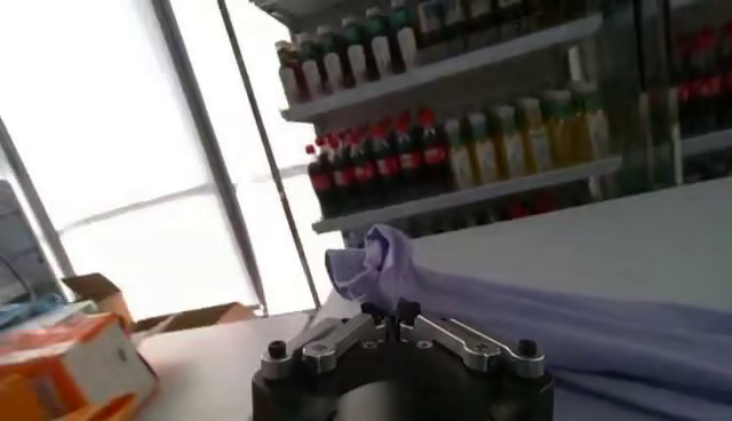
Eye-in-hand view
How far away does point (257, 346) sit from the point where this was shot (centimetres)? 40.4 centimetres
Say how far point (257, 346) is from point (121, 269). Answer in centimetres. 237.4 centimetres
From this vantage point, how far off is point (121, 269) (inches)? 91.2 inches
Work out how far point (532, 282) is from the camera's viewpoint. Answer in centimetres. 39.3 centimetres
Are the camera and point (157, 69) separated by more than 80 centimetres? yes
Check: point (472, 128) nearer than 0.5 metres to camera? no
